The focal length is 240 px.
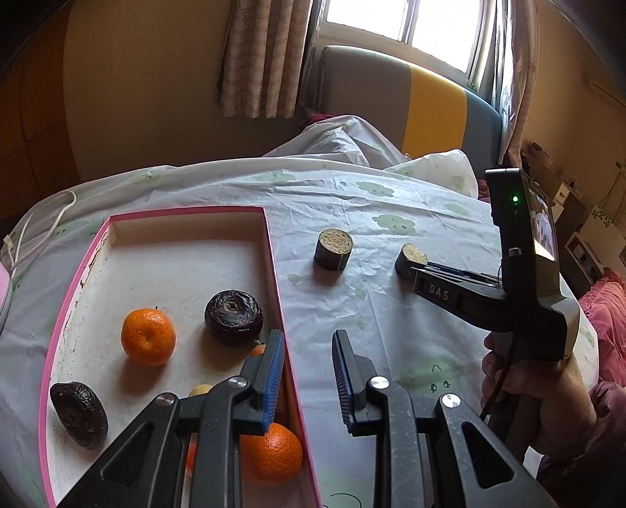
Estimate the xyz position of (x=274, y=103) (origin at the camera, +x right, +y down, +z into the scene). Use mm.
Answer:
(-129, -673, 775)

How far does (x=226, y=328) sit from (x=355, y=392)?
106 mm

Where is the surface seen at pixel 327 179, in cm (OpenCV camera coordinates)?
(3.2, -15.0, 36.5)

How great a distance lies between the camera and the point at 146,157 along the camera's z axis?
0.98m

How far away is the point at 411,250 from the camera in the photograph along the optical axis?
0.24 meters

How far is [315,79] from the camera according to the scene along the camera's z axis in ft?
2.62

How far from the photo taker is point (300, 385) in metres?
0.16

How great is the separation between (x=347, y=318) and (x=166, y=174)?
0.32m

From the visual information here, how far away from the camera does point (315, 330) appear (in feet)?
0.63

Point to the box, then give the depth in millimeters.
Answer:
(272, 283), 187 millimeters

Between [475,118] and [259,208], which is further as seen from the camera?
[475,118]

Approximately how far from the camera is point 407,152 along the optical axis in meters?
0.94

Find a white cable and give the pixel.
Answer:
[54,226]

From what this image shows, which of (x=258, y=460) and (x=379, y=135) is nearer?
(x=258, y=460)

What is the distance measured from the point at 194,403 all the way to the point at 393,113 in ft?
3.70

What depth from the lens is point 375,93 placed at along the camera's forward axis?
764 millimetres

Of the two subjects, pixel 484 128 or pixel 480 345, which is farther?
pixel 484 128

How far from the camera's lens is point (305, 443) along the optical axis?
0.10 meters

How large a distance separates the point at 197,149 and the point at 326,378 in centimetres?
124.1
